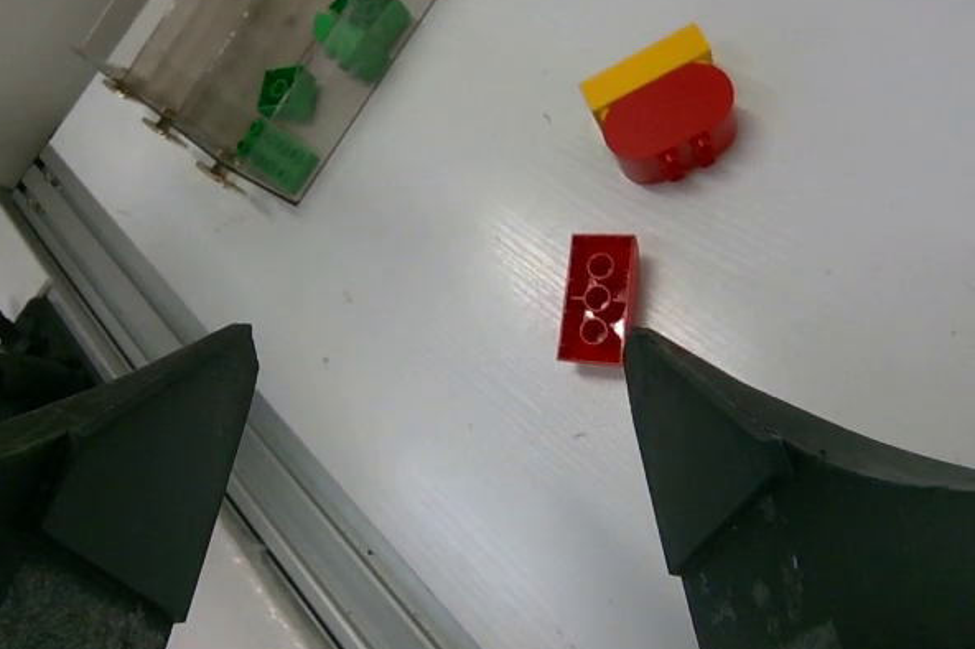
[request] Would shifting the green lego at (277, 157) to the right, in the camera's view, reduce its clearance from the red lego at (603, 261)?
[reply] yes
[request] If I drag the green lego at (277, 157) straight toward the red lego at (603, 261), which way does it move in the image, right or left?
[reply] right
